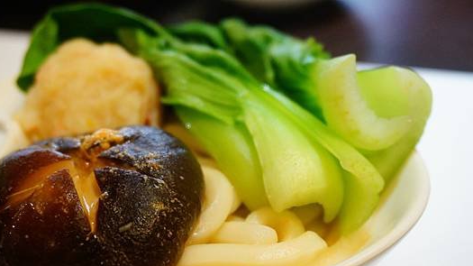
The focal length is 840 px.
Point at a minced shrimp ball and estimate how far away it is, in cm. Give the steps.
Pixel: (90, 91)
Endpoints: (16, 114), (155, 80)
Size in the image = sqrt((155 - 16)^2 + (114 - 80)^2) = 143 px
True size ≈ 4.6 cm
Depth = focal length * true size / size in the image = 840 * 4.6 / 143 = 27.0 cm
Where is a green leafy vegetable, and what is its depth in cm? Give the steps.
Pixel: (266, 105)
Endpoints: (46, 15), (403, 160)
Size in the image = sqrt((403 - 46)^2 + (160 - 15)^2) = 385 px
True size ≈ 10.7 cm
Depth = focal length * true size / size in the image = 840 * 10.7 / 385 = 23.3 cm
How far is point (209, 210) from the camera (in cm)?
21.4
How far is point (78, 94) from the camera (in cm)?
26.6
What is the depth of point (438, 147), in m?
0.291
